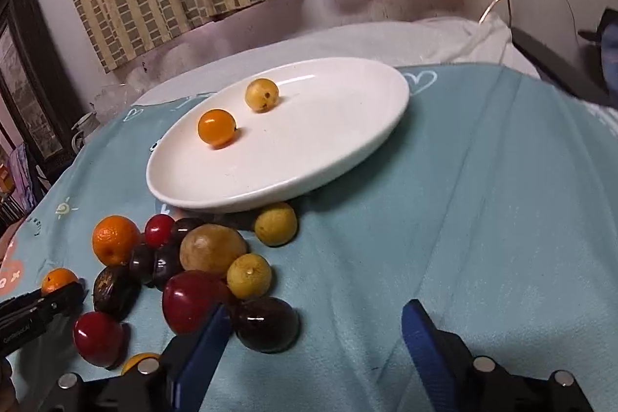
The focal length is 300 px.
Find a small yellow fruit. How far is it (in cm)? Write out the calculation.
Pixel: (248, 278)
Opposite edges: (227, 284), (271, 269)
Size in pixels = sqrt((271 - 227)^2 + (284 - 269)^2) = 46 px
Actual size: about 2.6 cm
Depth = focal length * actual size / size in pixels = 300 * 2.6 / 46 = 17.0 cm
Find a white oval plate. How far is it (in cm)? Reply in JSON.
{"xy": [338, 110], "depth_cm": 27.9}
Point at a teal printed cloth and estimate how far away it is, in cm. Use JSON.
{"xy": [544, 233], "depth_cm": 12.5}
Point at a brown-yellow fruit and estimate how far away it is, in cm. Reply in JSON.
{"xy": [210, 249], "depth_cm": 16.6}
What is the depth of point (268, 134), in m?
0.283
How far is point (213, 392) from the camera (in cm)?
13.4
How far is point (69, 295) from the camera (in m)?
0.190
